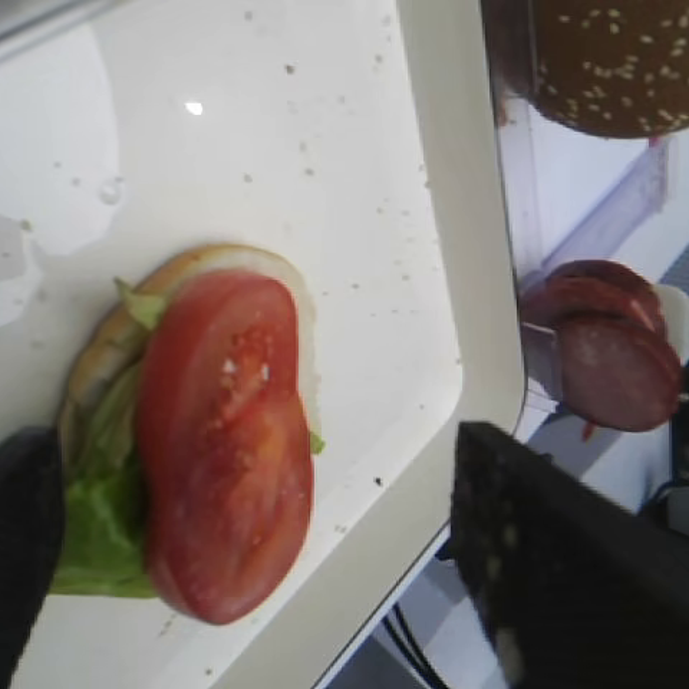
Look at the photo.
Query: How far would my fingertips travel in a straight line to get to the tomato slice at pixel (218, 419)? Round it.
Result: 0.05 m.
